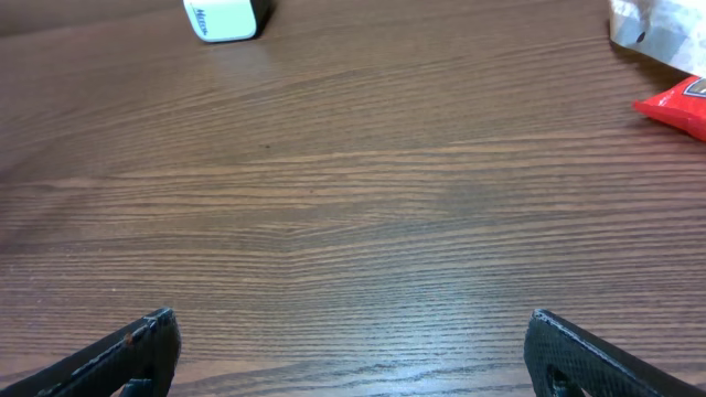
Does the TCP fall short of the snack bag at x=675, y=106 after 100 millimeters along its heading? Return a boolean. True
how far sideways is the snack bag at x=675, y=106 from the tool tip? Just about 212 millimeters to the right.
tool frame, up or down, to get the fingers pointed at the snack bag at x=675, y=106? The gripper should go up.
